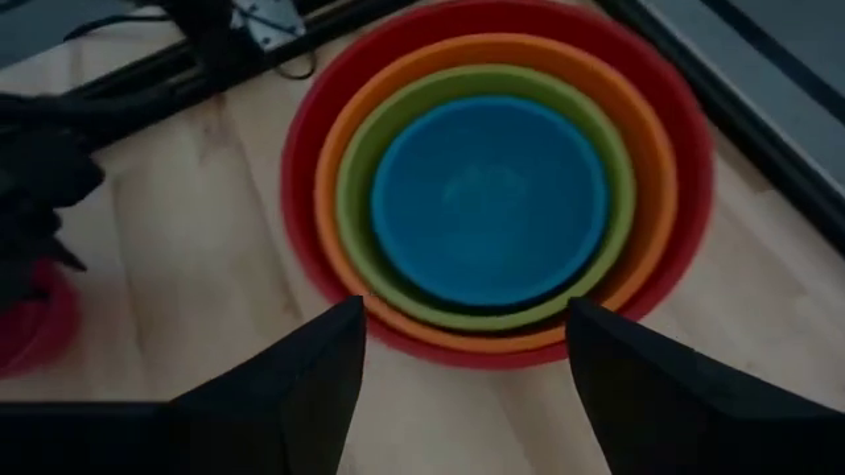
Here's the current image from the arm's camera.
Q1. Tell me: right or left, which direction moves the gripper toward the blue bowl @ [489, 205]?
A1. right

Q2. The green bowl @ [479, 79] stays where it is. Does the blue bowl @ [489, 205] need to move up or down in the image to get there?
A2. up

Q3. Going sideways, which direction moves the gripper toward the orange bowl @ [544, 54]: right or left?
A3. right

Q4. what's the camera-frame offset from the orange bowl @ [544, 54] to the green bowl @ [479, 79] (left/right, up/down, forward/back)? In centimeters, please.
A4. 4.3 to the left; 1.2 down; 1.5 forward

